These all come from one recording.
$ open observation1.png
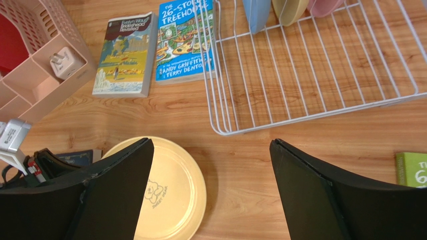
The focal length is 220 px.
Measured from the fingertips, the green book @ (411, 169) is 33.3 centimetres away.
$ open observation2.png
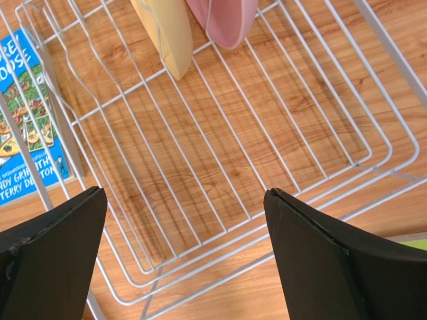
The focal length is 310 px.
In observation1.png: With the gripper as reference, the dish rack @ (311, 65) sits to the right.
